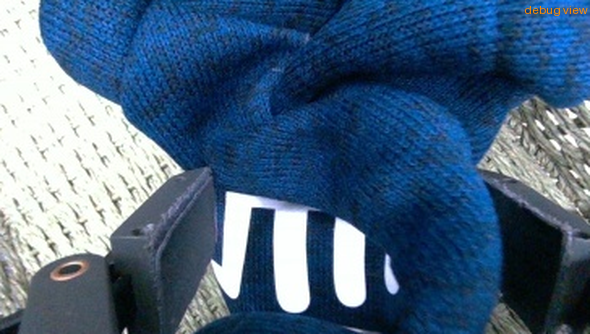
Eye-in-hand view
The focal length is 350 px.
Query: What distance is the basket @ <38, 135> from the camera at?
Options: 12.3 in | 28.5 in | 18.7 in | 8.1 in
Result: 8.1 in
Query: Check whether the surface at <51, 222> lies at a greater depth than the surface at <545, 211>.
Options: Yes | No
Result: Yes
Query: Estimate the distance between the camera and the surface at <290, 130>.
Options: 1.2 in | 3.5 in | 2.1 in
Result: 3.5 in
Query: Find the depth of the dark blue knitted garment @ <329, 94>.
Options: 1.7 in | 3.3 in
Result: 3.3 in
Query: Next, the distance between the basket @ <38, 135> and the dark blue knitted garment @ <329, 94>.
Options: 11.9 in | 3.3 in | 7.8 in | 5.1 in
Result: 7.8 in
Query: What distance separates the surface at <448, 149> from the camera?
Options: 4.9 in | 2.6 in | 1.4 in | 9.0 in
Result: 2.6 in
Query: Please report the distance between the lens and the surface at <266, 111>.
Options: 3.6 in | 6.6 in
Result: 3.6 in
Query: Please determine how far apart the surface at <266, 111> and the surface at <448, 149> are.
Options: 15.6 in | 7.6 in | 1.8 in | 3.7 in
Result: 1.8 in
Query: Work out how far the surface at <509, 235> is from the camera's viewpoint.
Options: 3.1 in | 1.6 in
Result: 3.1 in
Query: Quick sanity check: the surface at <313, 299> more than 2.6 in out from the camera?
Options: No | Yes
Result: Yes
